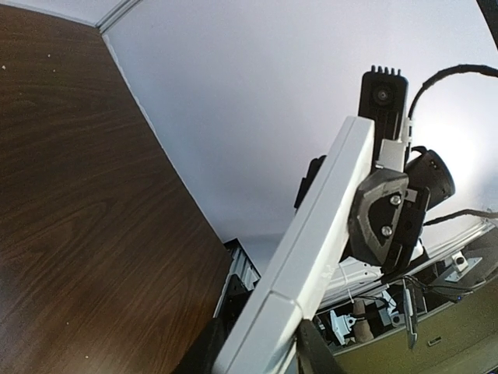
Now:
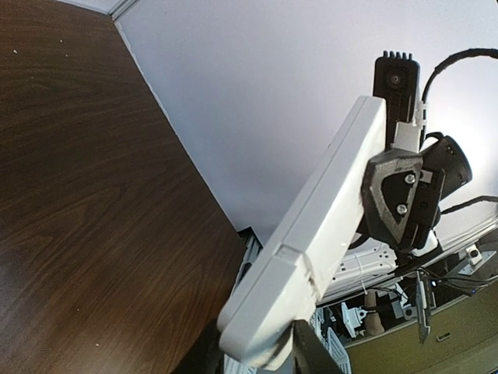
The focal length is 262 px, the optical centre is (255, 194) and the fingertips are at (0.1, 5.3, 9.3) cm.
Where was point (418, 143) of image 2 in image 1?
[402, 161]
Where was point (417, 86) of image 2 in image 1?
[404, 102]
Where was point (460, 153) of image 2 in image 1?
[443, 168]
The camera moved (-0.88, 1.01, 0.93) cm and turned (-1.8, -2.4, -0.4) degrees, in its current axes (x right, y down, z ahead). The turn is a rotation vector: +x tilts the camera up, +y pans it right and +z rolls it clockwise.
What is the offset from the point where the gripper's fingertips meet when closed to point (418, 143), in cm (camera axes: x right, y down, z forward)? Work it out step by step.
Match in image 1: (402, 161)
Lens distortion: too large to triangulate
Depth ≈ 18.0 cm
Right of the camera ≈ 13.0 cm
Down from the camera ≈ -4.1 cm
From the fingertips = (right, down, depth) − fingertips = (13.0, -4.1, 18.0) − (0.1, 5.3, 9.3) = (12.9, -9.4, 8.7) cm
Between the fingers? no
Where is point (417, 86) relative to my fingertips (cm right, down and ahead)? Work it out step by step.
Match in image 1: (404, 102)
Lens distortion: too large to triangulate
Depth ≈ 15.5 cm
Right of the camera ≈ 11.8 cm
Down from the camera ≈ -7.9 cm
From the fingertips = (right, down, depth) − fingertips = (11.8, -7.9, 15.5) − (0.1, 5.3, 9.3) = (11.7, -13.2, 6.2) cm
Between the fingers? no
